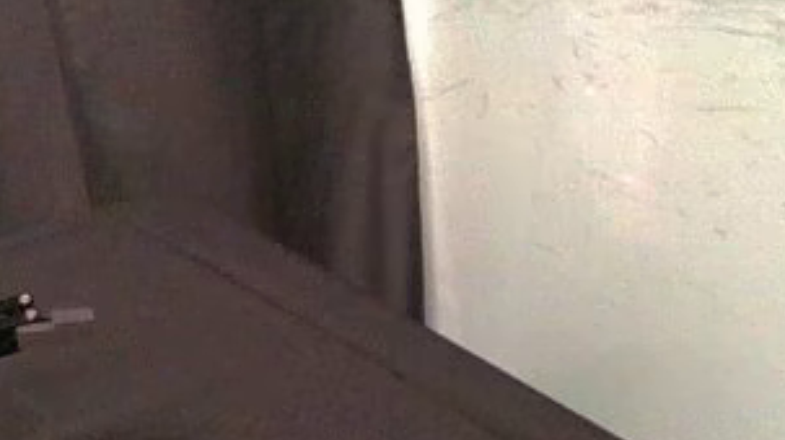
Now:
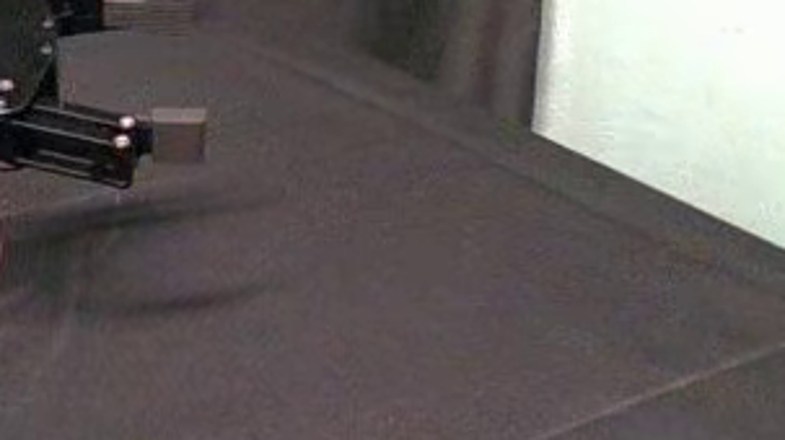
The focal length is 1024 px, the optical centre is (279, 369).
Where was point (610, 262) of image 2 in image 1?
out of view
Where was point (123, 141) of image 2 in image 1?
out of view
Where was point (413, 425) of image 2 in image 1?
out of view
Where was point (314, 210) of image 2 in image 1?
out of view
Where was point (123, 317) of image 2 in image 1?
out of view
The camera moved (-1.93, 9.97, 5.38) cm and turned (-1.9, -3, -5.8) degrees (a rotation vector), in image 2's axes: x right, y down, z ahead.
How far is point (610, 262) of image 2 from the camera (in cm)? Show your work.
Same point in image 1: out of view, so can't triangulate
Depth by eye ≈ 45.4 cm
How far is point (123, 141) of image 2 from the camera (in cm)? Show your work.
Same point in image 1: out of view, so can't triangulate
Depth by eye ≈ 33.5 cm
